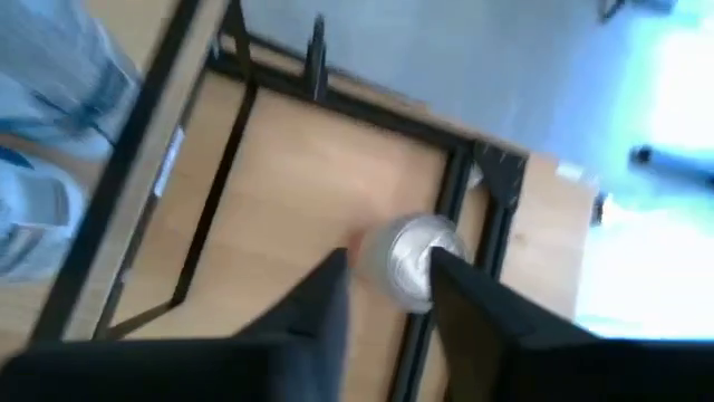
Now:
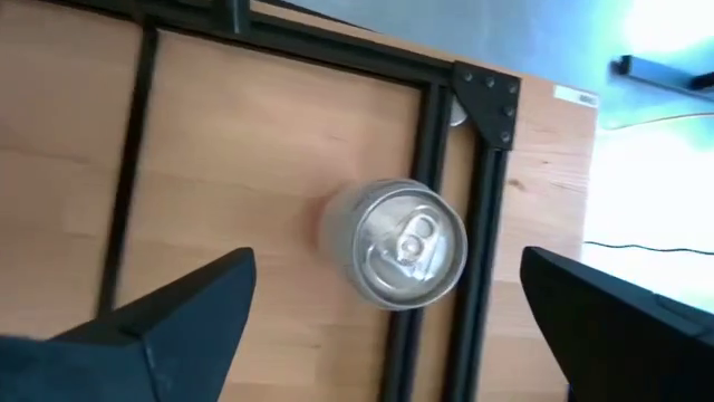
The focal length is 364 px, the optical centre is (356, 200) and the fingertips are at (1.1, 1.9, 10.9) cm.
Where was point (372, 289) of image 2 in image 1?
[397, 289]
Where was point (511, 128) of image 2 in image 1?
[517, 194]
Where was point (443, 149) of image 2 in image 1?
[461, 201]
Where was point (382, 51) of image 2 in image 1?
[421, 123]
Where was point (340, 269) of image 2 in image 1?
[375, 275]
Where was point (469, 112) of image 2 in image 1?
[484, 175]
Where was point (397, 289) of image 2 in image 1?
[417, 293]
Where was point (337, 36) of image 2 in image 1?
[389, 108]
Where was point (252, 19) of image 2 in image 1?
[329, 90]
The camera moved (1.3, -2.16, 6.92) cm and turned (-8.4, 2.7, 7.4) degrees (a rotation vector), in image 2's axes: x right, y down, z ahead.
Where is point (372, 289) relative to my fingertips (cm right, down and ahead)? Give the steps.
Same point in image 1: (397, 289)
Lens distortion: small
Corrected for the turn = (397, 289) rotated by (8.4, -2.7, -7.4) degrees = (386, 229)
Disparity in y = 229 − 289 = -60 px
Pixels from centre = 229 − 200 = 29 px
Depth = (focal length × move down − pixels from centre × move ahead) / disparity = (364 × (-2.16) − 29 × 6.92) / (-60) = (-786.24 − 200.68) / (-60) = -986.92 / (-60) = 16.4 cm
Right of the camera = (x − centre x) × depth / focal length = (372 − 356) × 16.4 / 364 = 0.7 cm
Down from the camera = (y − centre y) × depth / focal length = (289 − 200) × 16.4 / 364 = 4.0 cm
Offset = (right, down, depth) − fingertips = (0.7, 4.0, 16.4) − (1.1, 1.9, 10.9) = (-0.4, 2.1, 5.5) cm
Between the fingers? no
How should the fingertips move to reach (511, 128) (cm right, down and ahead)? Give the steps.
Same point in image 1: (517, 194)
Lens distortion: small
Corrected for the turn = (517, 194) rotated by (8.4, -2.7, -7.4) degrees = (494, 121)
Disparity in x = 494 − 511 = -17 px
Pixels from centre = 494 − 356 = 138 px
Depth = (focal length × move right − pixels from centre × move ahead) / disparity = (364 × 1.3 − 138 × 6.92) / (-17) = (473.2 − 954.96) / (-17) = -481.76 / (-17) = 28.3 cm
Right of the camera = (x − centre x) × depth / focal length = (511 − 356) × 28.3 / 364 = 12.1 cm
Down from the camera = (y − centre y) × depth / focal length = (128 − 200) × 28.3 / 364 = -5.6 cm
Offset = (right, down, depth) − fingertips = (12.1, -5.6, 28.3) − (1.1, 1.9, 10.9) = (11.0, -7.5, 17.4) cm
Between the fingers? no
